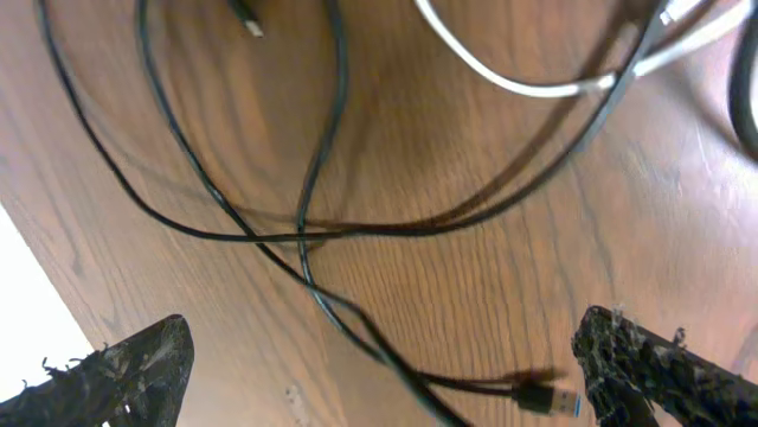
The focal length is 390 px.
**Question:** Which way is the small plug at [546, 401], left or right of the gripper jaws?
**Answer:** Right.

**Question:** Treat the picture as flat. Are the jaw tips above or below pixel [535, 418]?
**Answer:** Above.

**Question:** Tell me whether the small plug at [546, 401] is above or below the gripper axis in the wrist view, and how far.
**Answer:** 11.2 cm down.

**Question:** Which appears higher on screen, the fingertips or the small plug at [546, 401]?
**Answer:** The fingertips.

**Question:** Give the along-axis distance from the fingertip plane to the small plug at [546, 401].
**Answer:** Around 7.8 cm.

